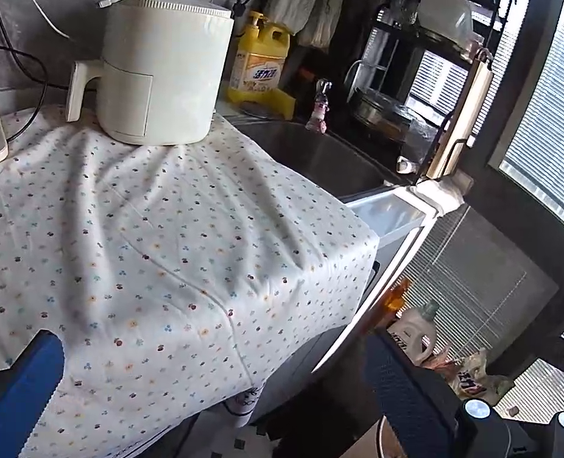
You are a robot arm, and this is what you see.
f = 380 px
**Question:** Distance of pixel [231, 142] from the lens? Use centimetres.
**Answer:** 69.4 centimetres

**Question:** Which is closer: pixel [31, 164], pixel [423, 288]?
**Answer:** pixel [31, 164]

**Question:** Let me know the depth of pixel [81, 211]. Use centimetres.
**Answer:** 41.6 centimetres

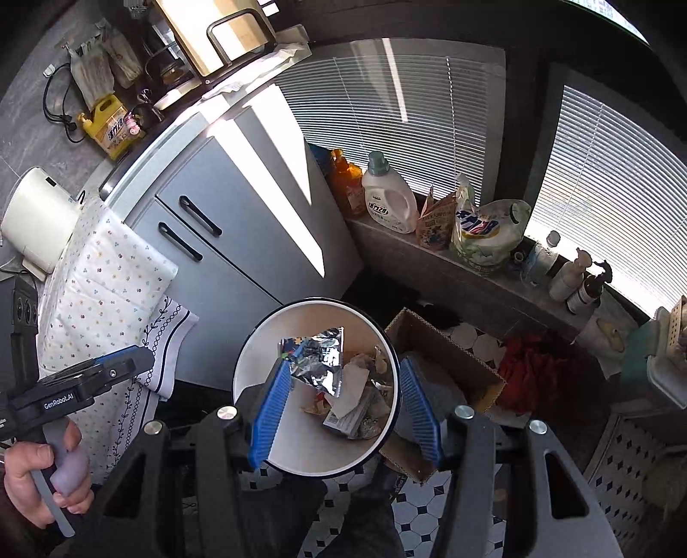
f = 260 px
**Question:** Distance of pixel [162, 289] from the lens? Use centimetres.
**Answer:** 39.2 centimetres

**Question:** Which is closer: pixel [430, 331], pixel [432, 442]?
**Answer:** pixel [432, 442]

**Question:** Let me know the depth of pixel [304, 329]. Use centimetres.
**Answer:** 40.8 centimetres

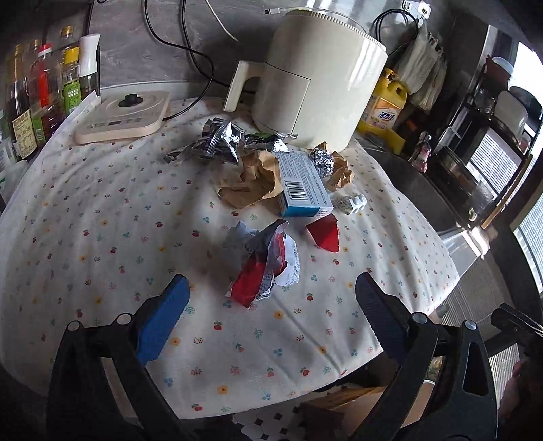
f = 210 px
**Question:** Distance of pixel [315, 281] from the lens? Use centimetres.
**Answer:** 19.8 centimetres

**Question:** Which is closer: pixel [205, 84], pixel [197, 302]?
**Answer:** pixel [197, 302]

**Question:** Let me know the depth of pixel [384, 110]. Use centimetres.
**Answer:** 53.3 centimetres

